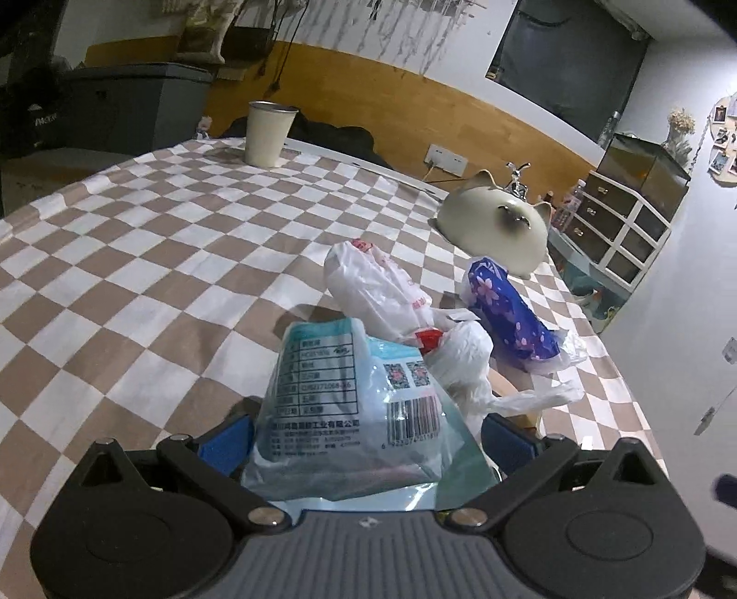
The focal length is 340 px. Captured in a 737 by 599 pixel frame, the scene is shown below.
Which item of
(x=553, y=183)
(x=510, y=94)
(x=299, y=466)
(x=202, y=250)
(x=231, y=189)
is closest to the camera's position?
(x=299, y=466)

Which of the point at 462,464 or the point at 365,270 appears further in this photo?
the point at 365,270

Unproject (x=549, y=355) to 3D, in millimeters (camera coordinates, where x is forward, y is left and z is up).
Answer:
(254, -149, -16)

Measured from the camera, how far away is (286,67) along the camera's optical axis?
1.083 m

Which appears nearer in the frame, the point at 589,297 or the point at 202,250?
the point at 202,250

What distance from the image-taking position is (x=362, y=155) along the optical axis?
1071 mm

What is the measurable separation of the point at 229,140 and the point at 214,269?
45.2 cm

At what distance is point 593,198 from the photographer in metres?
0.943

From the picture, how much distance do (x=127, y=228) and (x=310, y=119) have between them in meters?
1.261

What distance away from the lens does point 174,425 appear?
14.4 centimetres

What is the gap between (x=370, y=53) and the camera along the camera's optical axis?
1.044m

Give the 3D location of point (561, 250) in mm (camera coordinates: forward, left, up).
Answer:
(976, -636, 280)

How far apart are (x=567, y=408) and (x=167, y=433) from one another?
30.1 centimetres

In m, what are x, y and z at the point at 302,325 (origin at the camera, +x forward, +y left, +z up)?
(0.144, 0.028, 0.004)

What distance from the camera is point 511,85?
107.0 cm

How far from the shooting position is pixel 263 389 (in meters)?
0.182

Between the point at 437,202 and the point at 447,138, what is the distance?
874 mm

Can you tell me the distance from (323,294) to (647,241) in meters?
1.142

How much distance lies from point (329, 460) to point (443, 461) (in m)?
0.051

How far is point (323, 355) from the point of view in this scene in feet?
0.436

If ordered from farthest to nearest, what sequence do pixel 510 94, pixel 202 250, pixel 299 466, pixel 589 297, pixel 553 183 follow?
1. pixel 553 183
2. pixel 510 94
3. pixel 589 297
4. pixel 202 250
5. pixel 299 466

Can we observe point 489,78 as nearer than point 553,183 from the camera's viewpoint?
Yes

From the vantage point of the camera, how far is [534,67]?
1009 millimetres
